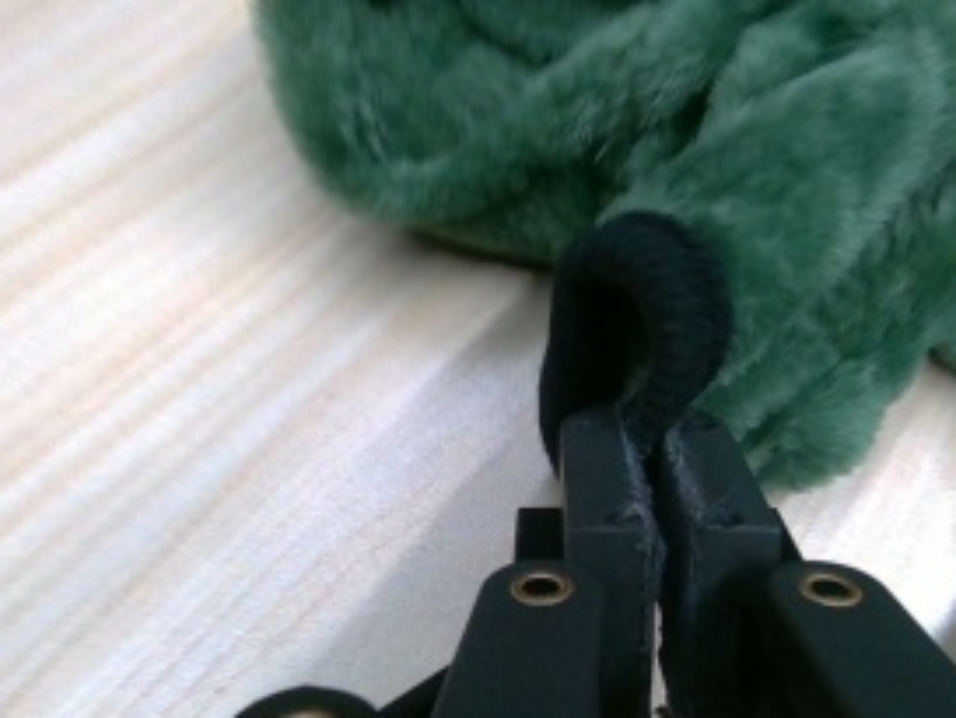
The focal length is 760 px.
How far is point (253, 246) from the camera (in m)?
0.141
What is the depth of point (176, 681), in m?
0.109
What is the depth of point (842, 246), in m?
0.115
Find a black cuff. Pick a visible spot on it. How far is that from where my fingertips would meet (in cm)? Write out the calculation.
Where the fingertips would meet: at (635, 471), depth ≈ 11.4 cm
Black cuff: at (635, 316), depth ≈ 9.4 cm
Ahead = object depth - fingertip depth = 9.4 - 11.4 = -2.0 cm
Right of the fingertips ≈ -0.2 cm
Down from the fingertips ≈ -2.0 cm
Total distance = √(ahead² + right² + down²) = √((-2.0)² + (-0.2)² + (-2.0)²) = 2.8 cm
